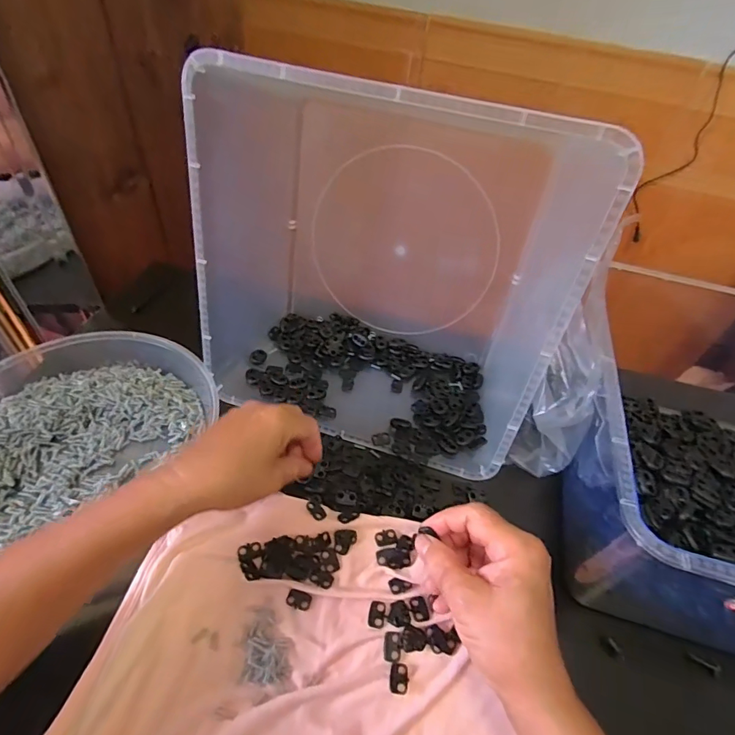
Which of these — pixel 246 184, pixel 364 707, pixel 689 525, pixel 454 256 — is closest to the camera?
pixel 364 707

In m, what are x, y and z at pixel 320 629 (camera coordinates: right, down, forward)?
(-0.034, 0.190, 0.317)

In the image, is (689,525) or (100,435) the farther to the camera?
(100,435)

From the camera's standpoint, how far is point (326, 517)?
36.4 centimetres

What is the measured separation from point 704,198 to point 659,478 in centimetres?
75.1

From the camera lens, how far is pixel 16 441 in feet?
1.271

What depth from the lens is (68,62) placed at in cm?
47.9

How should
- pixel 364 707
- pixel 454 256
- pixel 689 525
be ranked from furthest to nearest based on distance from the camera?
pixel 454 256 > pixel 689 525 > pixel 364 707

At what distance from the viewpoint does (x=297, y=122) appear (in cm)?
41.2

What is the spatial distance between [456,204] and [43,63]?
45.9cm

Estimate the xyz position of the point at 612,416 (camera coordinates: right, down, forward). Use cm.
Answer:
(16.5, 3.3, 29.4)

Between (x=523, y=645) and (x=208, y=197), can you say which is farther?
(x=208, y=197)

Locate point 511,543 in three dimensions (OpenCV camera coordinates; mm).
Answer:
(87, 107, 266)

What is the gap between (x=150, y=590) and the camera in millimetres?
320

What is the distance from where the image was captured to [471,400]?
46.8cm

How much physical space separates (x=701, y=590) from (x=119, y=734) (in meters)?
0.386

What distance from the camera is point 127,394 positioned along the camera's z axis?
422 mm

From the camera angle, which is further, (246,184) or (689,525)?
(246,184)

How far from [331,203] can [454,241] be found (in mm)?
133

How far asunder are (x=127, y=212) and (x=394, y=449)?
0.529m

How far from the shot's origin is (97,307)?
544 millimetres

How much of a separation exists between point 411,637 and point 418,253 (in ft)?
1.143

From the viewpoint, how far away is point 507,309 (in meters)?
0.458
